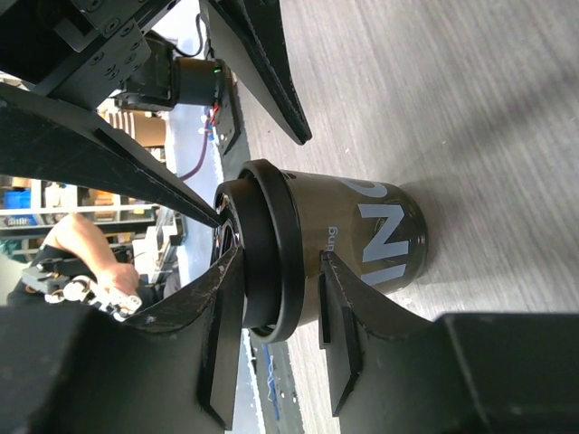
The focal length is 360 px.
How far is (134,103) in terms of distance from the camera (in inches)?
17.10

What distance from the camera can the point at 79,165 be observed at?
11.2 cm

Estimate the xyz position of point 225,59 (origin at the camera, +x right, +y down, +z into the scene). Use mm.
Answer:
(-31, -76, 170)

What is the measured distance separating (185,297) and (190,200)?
0.071m

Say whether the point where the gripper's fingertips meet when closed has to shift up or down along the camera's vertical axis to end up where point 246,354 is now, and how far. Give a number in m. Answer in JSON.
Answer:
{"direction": "down", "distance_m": 0.168}

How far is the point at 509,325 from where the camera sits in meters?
0.033

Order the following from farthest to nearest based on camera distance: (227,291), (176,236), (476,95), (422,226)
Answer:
(176,236) → (422,226) → (476,95) → (227,291)

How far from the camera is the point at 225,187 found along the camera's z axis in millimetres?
162

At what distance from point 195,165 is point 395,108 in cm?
52.3

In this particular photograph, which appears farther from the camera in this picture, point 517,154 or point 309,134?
point 309,134

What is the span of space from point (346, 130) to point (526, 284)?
156 mm

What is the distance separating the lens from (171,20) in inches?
29.41

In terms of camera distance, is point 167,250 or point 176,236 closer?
point 176,236

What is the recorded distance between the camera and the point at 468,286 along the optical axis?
17.9 cm

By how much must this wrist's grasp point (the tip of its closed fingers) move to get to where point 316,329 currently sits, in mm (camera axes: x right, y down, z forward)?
(25, 83, 166)

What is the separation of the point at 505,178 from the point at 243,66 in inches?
5.00

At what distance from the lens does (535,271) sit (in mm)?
150

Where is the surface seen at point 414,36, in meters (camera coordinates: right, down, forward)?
(0.071, -0.103, 0.200)

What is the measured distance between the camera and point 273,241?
0.476 feet

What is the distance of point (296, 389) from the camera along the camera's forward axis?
1.171 feet

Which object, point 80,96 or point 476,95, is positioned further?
point 476,95

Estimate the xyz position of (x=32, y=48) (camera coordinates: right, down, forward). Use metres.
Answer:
(-0.082, -0.053, 0.111)

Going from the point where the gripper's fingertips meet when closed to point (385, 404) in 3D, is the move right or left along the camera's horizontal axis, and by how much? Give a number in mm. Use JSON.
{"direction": "right", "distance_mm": 18}

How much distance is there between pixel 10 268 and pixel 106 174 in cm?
399.5

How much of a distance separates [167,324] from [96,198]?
3.724 metres

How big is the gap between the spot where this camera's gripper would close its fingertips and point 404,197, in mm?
88

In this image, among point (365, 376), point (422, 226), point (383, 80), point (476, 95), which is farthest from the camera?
point (383, 80)
